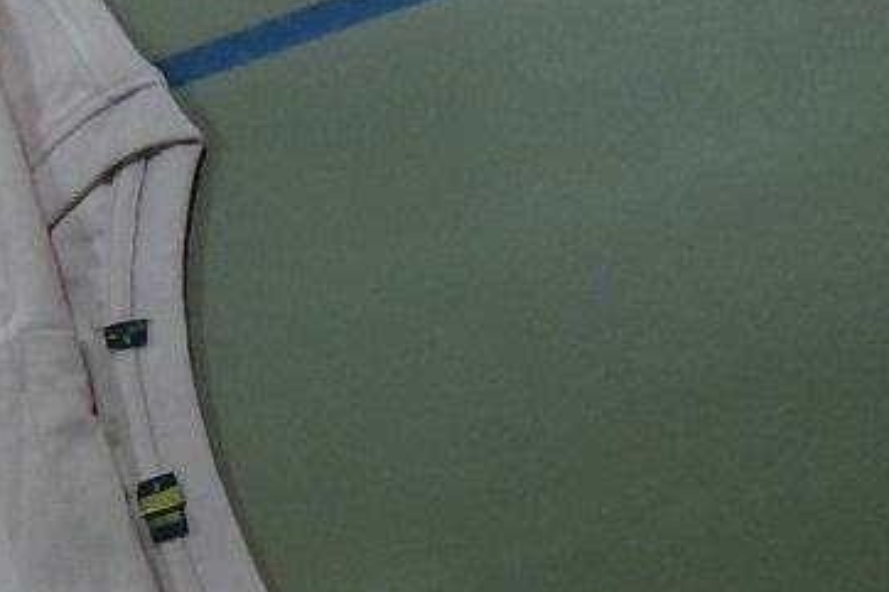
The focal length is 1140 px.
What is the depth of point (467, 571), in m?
0.295
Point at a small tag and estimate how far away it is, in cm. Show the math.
Location: (160, 494)
Edge pixels: (155, 478), (172, 537)
Apparent size = √((172 - 155)² + (537 - 478)²) = 61 px
Actual size ≈ 1.7 cm
Distance = focal length × actual size / apparent size = 1140 × 1.7 / 61 = 31.8 cm
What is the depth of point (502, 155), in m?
0.303
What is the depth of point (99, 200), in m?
0.324
